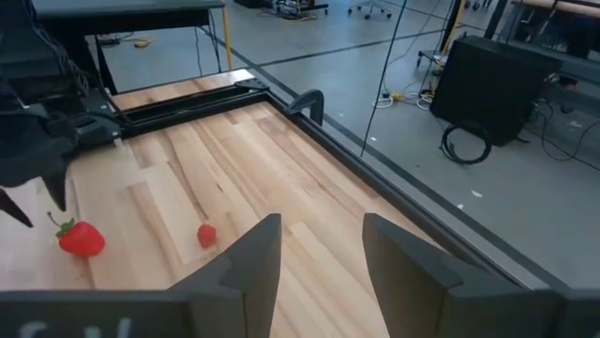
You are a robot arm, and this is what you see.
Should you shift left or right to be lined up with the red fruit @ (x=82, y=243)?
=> left
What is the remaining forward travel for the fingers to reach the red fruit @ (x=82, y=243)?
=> 8.0 in
